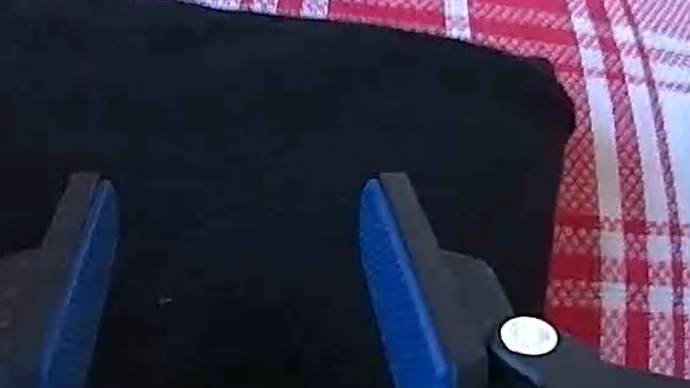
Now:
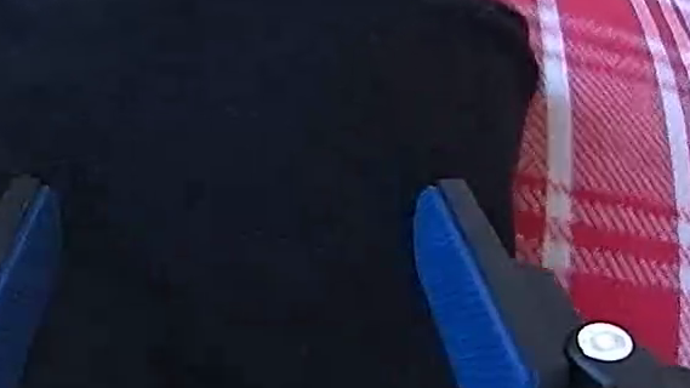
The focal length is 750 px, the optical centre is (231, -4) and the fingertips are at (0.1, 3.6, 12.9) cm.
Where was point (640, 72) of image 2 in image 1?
[565, 56]
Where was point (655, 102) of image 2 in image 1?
[578, 93]
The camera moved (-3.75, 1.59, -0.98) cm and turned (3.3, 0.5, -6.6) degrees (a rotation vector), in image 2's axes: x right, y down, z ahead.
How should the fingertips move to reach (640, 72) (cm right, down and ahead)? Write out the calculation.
In image 1: (565, 56)
Lens distortion: too large to triangulate
Estimated depth ≈ 20.6 cm
Right of the camera ≈ 12.7 cm
Down from the camera ≈ 2.3 cm
Offset = (right, down, depth) - fingertips = (12.7, 2.3, 20.6) - (0.1, 3.6, 12.9) = (12.6, -1.3, 7.7) cm
Between the fingers? no
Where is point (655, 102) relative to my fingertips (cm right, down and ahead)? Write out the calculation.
In image 1: (578, 93)
Lens distortion: too large to triangulate
Estimated depth ≈ 19.6 cm
Right of the camera ≈ 12.6 cm
Down from the camera ≈ 3.2 cm
Offset = (right, down, depth) - fingertips = (12.6, 3.2, 19.6) - (0.1, 3.6, 12.9) = (12.5, -0.4, 6.7) cm
Between the fingers? no
